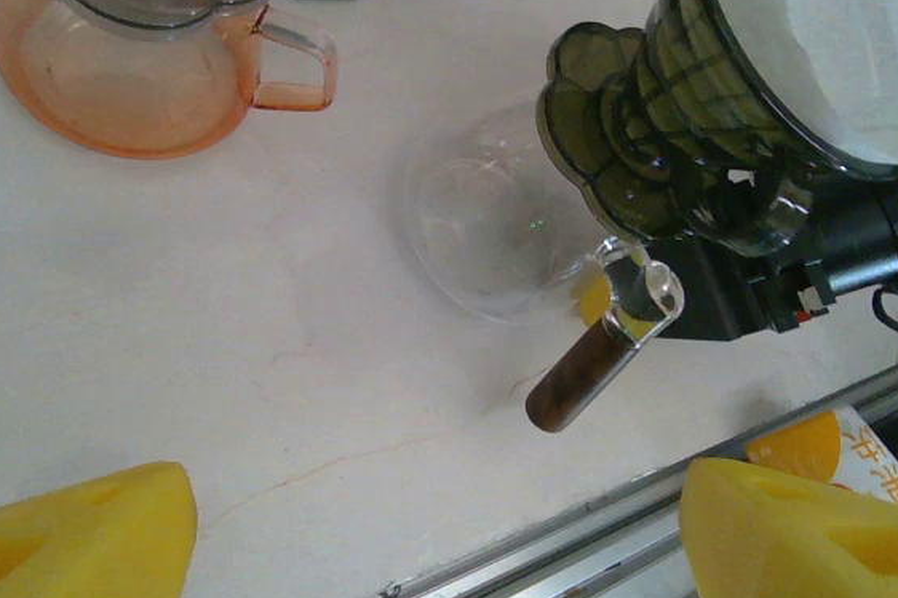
Q: If the robot picked up the white paper coffee filter near (826, 19) and carried it to the brown handle near (580, 376), would that object end up farther from the camera or closer to it than where it started?
A: farther
Q: Right or left: which way would the white paper coffee filter near (826, 19) need to move to be horizontally centred in the frame?
A: left
Q: Is the dark green ribbed plastic dripper near (667, 83) sitting left or right of the white paper coffee filter near (826, 19) in the photo?
A: left
